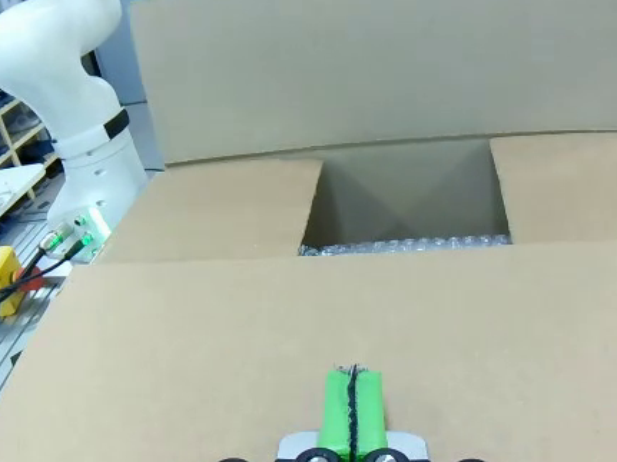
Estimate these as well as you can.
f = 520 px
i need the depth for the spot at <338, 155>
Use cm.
34.7 centimeters.
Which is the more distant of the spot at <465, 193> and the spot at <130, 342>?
The spot at <465, 193>.
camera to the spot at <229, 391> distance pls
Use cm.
17.6 centimeters.
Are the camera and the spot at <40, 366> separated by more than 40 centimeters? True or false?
False.
